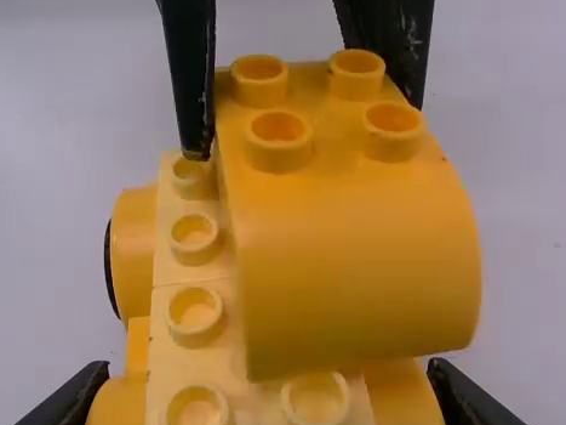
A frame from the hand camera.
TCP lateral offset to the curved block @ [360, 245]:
Right by 1 cm
